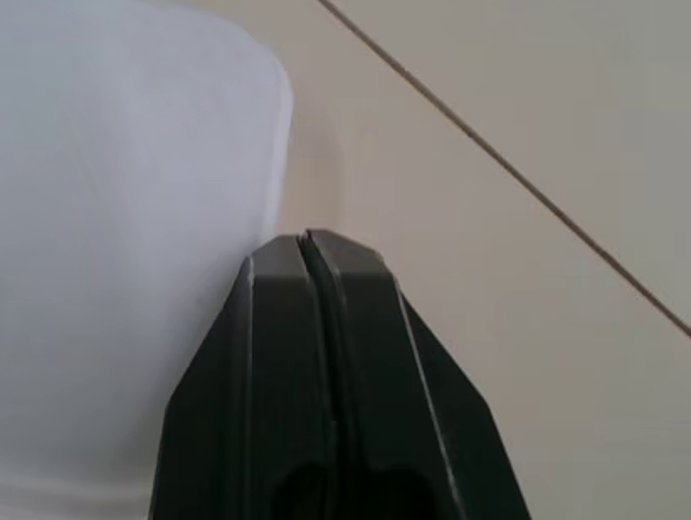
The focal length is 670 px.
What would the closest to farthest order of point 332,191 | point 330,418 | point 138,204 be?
1. point 330,418
2. point 138,204
3. point 332,191

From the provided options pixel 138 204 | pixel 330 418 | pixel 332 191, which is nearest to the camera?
pixel 330 418

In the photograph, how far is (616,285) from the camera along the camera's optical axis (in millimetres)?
150

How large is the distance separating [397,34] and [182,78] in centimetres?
7.1

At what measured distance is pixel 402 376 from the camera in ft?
0.211

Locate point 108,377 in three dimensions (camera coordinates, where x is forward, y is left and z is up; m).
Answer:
(0.081, 0.030, -0.015)

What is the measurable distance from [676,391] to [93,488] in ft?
0.387

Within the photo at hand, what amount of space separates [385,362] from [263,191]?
0.044 metres

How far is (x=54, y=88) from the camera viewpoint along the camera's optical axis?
0.315ft

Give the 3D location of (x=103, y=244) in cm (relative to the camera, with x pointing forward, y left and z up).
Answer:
(8.8, 3.3, 0.2)

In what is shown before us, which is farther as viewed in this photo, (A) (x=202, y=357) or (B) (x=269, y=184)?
(B) (x=269, y=184)

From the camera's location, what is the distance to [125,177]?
0.307ft

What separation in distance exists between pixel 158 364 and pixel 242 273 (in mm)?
19

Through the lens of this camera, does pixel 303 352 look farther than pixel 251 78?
No

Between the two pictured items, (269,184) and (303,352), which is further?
(269,184)

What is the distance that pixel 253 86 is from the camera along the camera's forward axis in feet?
0.358

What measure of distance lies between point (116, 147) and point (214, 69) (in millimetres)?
23

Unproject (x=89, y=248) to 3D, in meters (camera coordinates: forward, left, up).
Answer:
(0.087, 0.035, 0.002)

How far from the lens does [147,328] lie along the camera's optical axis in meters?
0.085

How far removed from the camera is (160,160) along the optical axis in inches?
3.81

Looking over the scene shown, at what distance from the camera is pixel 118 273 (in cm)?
8.7

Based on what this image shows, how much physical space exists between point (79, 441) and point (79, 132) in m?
0.045

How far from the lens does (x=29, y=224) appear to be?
0.086 meters
